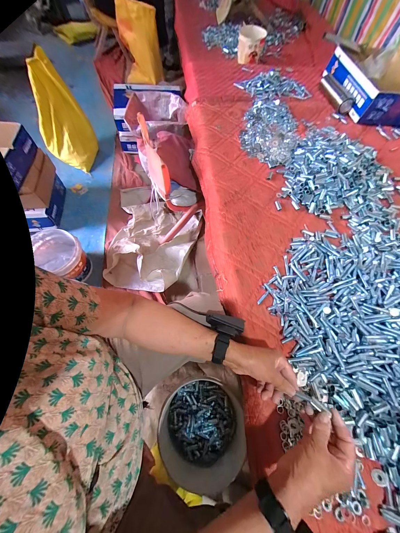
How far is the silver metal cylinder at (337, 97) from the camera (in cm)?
92.3
